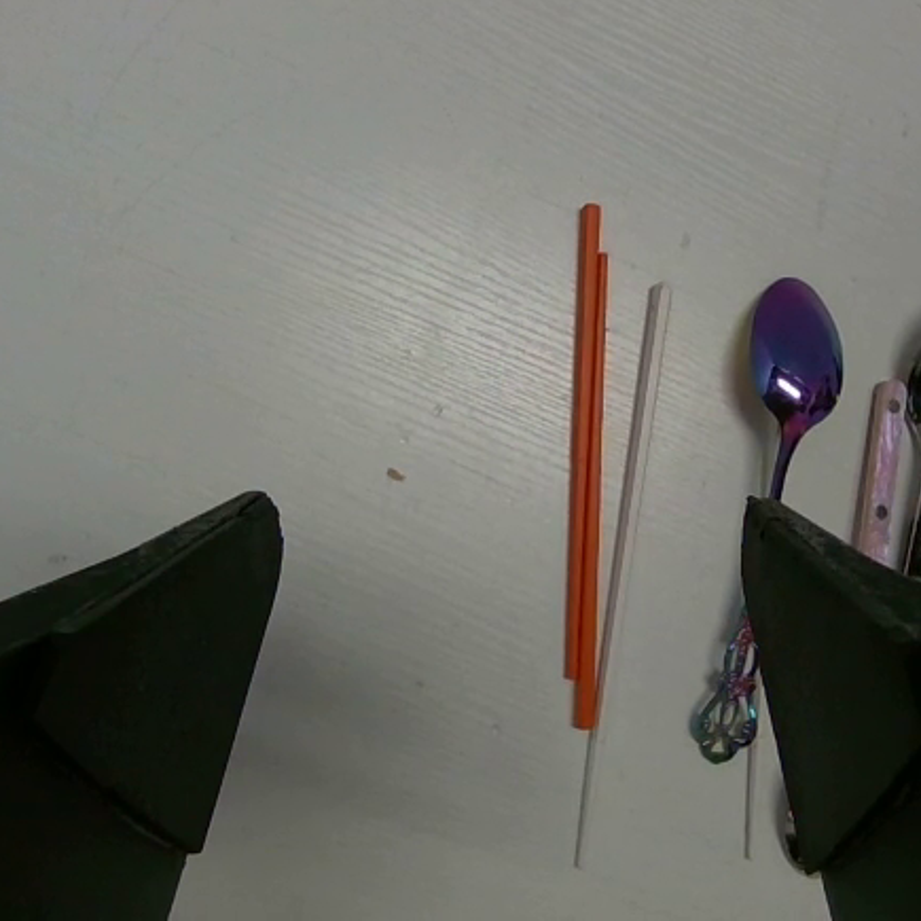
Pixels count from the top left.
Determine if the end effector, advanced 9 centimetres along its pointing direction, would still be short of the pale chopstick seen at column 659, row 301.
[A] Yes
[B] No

A

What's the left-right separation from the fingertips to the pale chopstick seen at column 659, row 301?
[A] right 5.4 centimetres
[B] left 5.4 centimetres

A

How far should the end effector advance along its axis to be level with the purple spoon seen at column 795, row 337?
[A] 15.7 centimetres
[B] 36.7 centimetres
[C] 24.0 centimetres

A

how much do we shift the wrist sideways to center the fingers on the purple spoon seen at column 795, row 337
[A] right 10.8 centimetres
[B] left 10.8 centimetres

A

